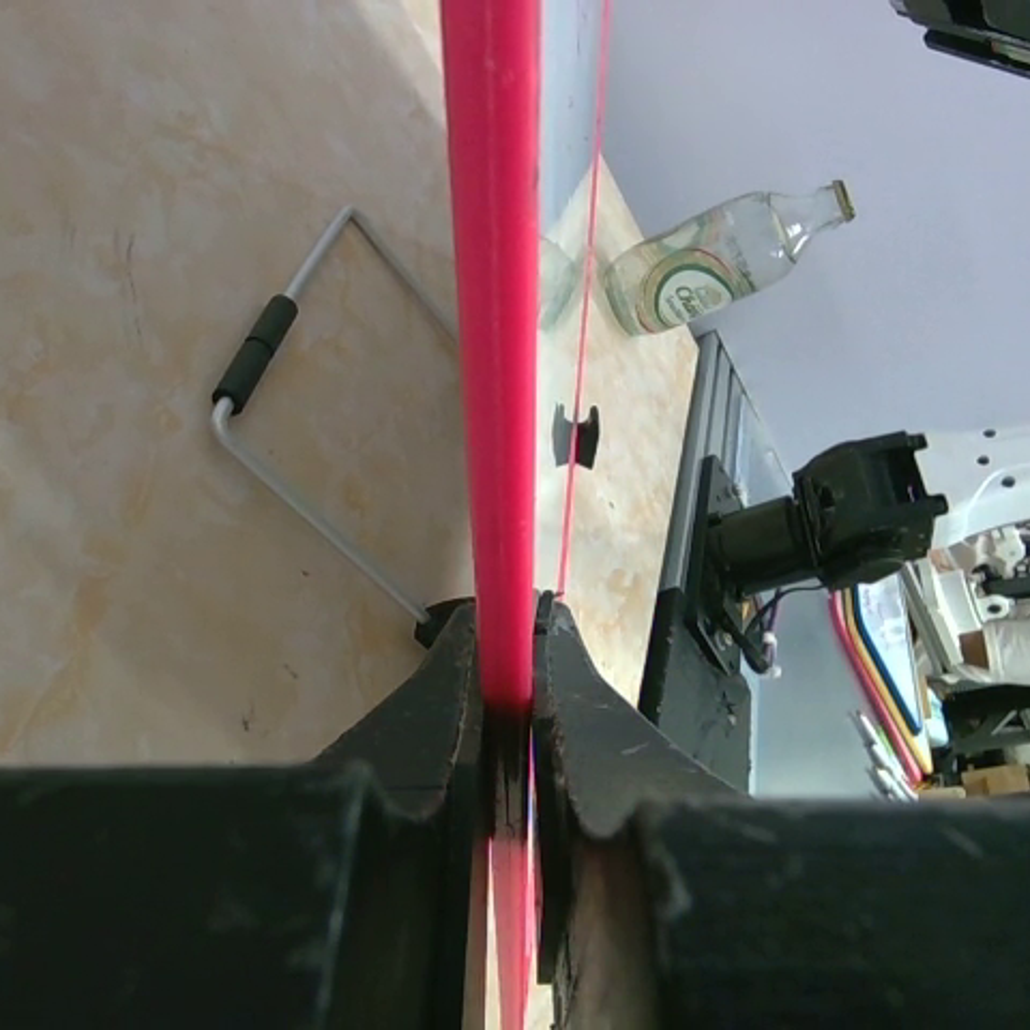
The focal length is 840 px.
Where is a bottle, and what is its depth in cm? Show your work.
Pixel: (743, 245)
Edges: (612, 309), (849, 194)
Size in the image = sqrt((849 - 612)**2 + (309 - 194)**2) = 263 px
Physical size ~ 17.1 cm
Depth = focal length * physical size / size in the image = 840 * 17.1 / 263 = 54.6 cm
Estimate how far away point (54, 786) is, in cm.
3.7
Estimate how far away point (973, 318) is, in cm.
77.0
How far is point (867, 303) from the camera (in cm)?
78.7
